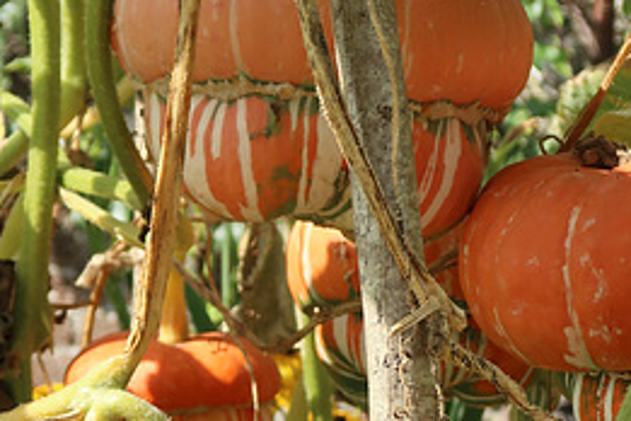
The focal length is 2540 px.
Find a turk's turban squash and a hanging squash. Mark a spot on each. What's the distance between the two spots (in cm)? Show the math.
Turk's turban squash: pixel (276, 81), depth ≈ 134.8 cm
Hanging squash: pixel (629, 267), depth ≈ 126.3 cm
Offset in the image plane ≈ 20.9 cm
Depth offset = 134.8 - 126.3 = 8.5 cm
Distance = sqrt(offset in the image plane^2 + depth offset^2) = sqrt(20.9^2 + 8.5^2) = 22.6 cm
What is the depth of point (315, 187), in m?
1.351
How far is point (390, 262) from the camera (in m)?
1.196
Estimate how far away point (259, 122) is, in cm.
134.3
